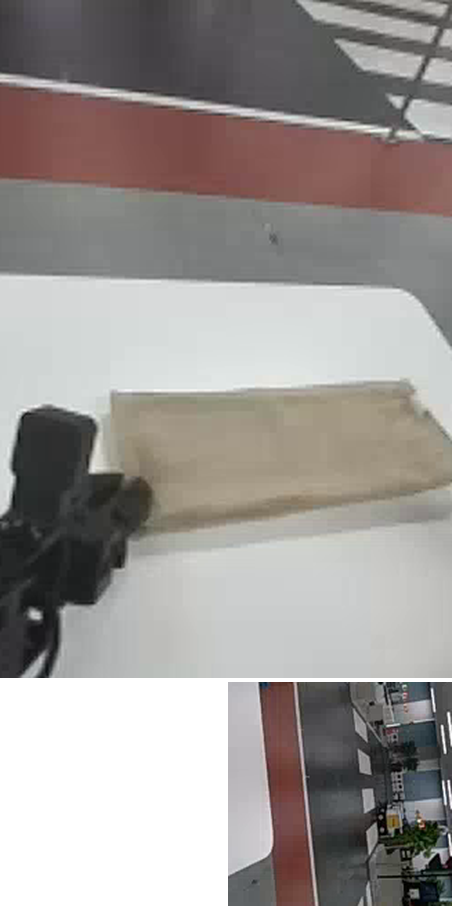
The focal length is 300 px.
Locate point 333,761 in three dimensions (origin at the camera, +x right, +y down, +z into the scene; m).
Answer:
(-0.099, -0.512, 4.685)

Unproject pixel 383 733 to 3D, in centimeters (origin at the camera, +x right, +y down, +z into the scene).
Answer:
(165.0, -229.5, 1134.7)

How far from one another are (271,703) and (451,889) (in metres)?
11.387

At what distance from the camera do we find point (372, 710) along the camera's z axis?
848.1cm

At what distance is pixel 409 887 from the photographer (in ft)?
39.972

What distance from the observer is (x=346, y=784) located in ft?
17.698

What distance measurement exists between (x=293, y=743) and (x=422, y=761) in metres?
8.818

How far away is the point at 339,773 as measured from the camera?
16.195 ft

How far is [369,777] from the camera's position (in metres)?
8.339

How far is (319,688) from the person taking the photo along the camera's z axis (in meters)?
4.332

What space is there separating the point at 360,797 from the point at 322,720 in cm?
263.5

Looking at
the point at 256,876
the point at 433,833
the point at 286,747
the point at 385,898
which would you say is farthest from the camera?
the point at 433,833

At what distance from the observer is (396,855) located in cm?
999.7

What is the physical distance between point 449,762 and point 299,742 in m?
8.182

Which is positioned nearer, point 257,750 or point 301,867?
point 257,750

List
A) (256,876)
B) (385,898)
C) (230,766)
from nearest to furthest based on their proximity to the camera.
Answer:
(230,766)
(256,876)
(385,898)

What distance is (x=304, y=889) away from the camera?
120.64 inches

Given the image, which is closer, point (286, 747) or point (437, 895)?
point (286, 747)

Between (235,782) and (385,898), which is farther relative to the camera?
(385,898)

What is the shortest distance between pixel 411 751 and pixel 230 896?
10.204 m

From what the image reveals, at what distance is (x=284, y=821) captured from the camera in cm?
274.6

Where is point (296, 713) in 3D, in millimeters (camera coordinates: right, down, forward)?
(-485, -900, 3287)

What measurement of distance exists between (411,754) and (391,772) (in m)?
0.993
